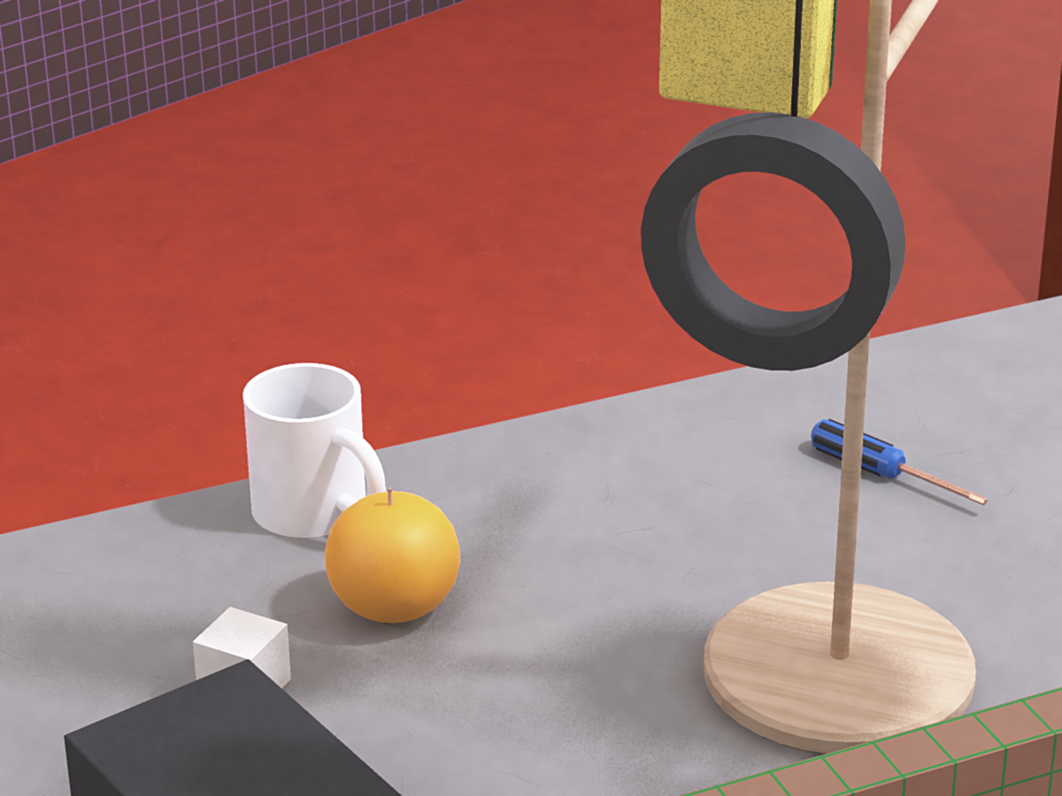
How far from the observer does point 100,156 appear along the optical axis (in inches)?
166.29

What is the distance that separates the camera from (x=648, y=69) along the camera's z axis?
451.4 centimetres

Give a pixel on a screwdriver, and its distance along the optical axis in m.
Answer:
[878, 456], 1.575 m

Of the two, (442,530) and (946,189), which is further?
(946,189)

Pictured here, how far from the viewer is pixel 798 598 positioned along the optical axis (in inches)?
57.08

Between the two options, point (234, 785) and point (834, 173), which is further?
point (234, 785)

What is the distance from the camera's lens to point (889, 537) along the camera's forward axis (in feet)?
5.011

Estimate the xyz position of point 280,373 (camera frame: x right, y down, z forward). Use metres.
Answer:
(-0.146, -0.014, 1.546)

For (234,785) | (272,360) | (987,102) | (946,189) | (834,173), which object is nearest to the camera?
(834,173)

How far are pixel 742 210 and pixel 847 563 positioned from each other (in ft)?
8.868

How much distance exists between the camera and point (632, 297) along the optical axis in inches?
149.55

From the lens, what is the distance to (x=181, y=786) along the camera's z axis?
123.7 cm

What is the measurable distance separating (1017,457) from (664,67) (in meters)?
0.477

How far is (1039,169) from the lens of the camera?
416.0cm

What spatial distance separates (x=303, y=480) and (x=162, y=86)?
2.957 m

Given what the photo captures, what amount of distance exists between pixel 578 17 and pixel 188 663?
3.406 m

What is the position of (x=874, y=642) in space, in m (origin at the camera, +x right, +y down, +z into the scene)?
(0.183, 0.131, 1.414)

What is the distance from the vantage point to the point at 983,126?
14.118 ft
